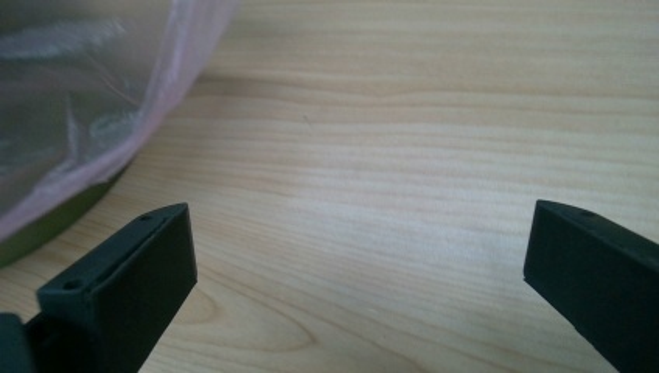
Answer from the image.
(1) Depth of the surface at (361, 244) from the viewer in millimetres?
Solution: 133
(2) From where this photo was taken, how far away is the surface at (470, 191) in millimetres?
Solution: 137
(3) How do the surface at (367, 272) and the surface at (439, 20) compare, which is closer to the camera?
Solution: surface at (367, 272)
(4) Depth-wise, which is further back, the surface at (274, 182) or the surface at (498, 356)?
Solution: surface at (274, 182)
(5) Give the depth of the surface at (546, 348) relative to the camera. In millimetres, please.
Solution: 102
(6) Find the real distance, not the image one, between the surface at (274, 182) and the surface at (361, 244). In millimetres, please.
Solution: 53
